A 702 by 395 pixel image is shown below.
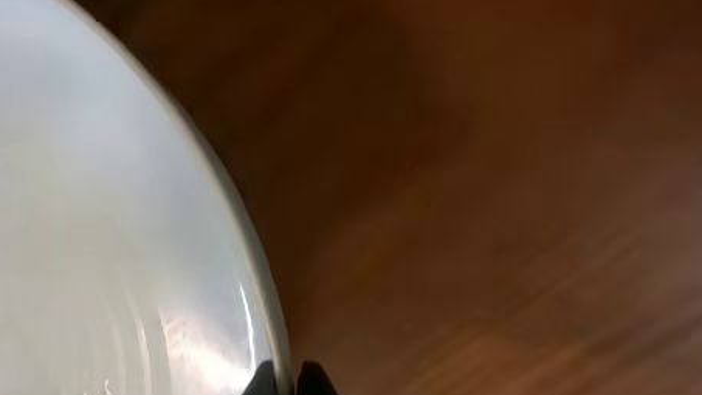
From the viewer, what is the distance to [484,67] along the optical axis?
0.121 m

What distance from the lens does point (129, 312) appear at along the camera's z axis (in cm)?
12.7

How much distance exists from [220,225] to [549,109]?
8.1 cm

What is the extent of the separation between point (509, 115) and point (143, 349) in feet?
0.359

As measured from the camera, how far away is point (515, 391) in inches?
5.08

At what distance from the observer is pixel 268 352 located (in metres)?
0.122

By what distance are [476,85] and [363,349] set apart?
2.78 inches

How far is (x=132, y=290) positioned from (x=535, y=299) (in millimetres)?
101

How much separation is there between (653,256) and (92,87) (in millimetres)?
138

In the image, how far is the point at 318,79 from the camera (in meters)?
0.123

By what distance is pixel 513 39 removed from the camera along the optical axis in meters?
0.120

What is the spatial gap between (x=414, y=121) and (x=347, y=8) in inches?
1.24

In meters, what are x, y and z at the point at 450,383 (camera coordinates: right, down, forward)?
(0.024, 0.047, 0.130)

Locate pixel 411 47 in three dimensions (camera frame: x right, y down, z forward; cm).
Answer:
(1.4, -3.6, 12.1)

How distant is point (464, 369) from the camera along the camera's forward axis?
129 mm

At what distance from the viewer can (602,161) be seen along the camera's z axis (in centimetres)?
12.2

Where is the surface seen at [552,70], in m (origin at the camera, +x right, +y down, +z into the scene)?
(0.045, -0.029, 0.120)

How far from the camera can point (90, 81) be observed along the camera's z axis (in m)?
0.116
